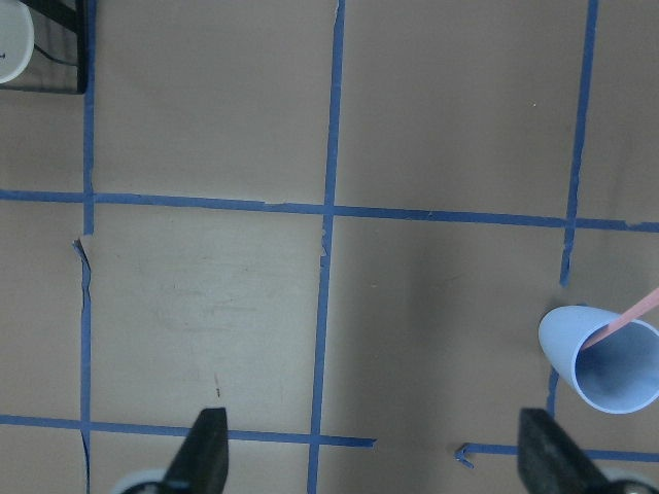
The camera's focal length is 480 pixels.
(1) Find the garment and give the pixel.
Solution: I can't see the garment here.
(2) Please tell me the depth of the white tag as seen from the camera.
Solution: I can't tell, because I don't see any white tag.
(3) Do you have the cup in sight? (Y/N)
Solution: Y
(4) What's the distance from my viewpoint to the spot at pixel (535, 453)?
Solution: 13.3 cm
